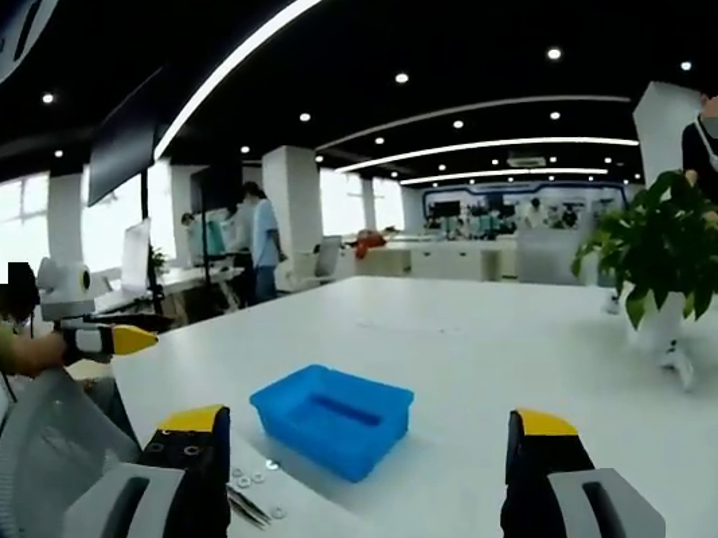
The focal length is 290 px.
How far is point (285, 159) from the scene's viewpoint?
3.930 metres

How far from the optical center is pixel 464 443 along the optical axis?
262mm

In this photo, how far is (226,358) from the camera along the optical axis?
0.535 meters

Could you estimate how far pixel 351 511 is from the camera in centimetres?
18.6

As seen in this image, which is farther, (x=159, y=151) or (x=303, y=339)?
(x=159, y=151)

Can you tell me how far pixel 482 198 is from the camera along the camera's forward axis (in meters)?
4.956

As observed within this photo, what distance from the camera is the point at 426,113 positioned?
11.013ft

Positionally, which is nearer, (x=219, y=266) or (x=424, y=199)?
(x=219, y=266)

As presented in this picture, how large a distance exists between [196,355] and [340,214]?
4.786 m

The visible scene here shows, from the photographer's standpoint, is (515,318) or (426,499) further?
(515,318)

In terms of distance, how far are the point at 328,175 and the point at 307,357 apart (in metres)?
4.910

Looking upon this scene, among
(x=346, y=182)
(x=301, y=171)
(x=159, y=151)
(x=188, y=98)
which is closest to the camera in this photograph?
(x=188, y=98)

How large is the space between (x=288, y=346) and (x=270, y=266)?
1.936 metres

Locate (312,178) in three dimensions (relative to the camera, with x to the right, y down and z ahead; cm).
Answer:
(-74.8, -145.6, 436.6)

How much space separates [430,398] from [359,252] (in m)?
2.920

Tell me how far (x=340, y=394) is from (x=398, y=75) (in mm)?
3211

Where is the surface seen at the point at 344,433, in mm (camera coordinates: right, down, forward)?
(-18, 198, 301)

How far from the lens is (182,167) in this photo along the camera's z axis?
3.737 meters

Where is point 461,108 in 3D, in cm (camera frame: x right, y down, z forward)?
(133.8, -212.6, 314.1)

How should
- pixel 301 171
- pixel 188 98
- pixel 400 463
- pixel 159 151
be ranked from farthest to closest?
pixel 301 171 → pixel 159 151 → pixel 188 98 → pixel 400 463

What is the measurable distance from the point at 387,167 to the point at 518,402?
5269mm

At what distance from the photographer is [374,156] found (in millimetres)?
4977

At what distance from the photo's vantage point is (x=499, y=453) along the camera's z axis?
23.1 cm
